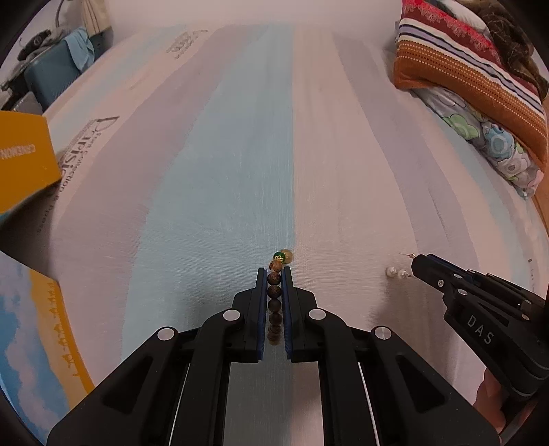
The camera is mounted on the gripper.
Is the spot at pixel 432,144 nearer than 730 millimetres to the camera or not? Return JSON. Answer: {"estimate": true}
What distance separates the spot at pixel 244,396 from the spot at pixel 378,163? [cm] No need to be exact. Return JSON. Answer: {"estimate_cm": 33}
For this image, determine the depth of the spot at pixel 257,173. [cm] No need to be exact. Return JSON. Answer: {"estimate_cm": 24}
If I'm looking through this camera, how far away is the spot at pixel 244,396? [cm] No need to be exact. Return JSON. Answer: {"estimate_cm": 13}
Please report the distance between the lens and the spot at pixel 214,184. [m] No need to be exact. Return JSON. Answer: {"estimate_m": 0.22}
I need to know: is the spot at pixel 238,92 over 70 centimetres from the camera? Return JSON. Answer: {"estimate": false}
